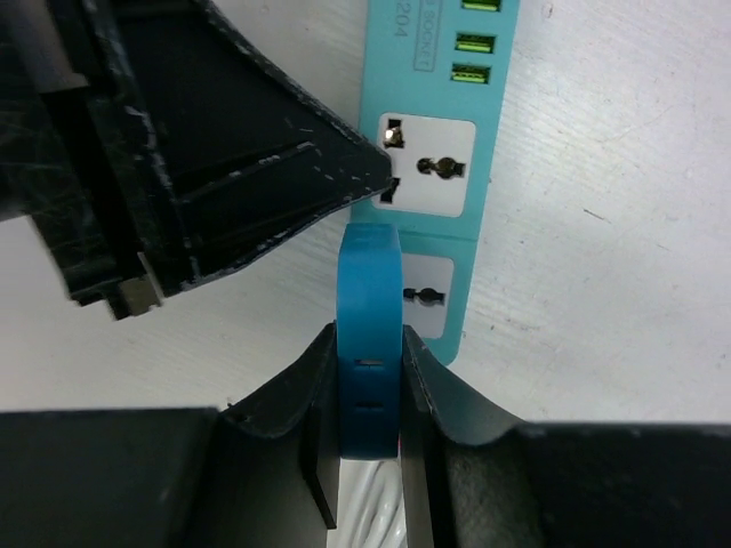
The spot at [584, 262] and the spot at [379, 133] differ in depth, and the closer of them is the spot at [379, 133].
The spot at [185, 89] and the spot at [708, 217] differ in depth, and the closer of them is the spot at [185, 89].
The spot at [675, 384] and the spot at [73, 37] differ in depth, and the closer of them is the spot at [73, 37].
As far as I can tell, the spot at [428, 148] is 15.6 cm from the camera.
The spot at [584, 262] and the spot at [708, 217] sit about 5.4 cm from each other.
The distance of the spot at [185, 89] from the spot at [428, 148] is about 8.1 cm.
The vector from the spot at [73, 37] to the spot at [675, 384] has a length of 25.9 cm.
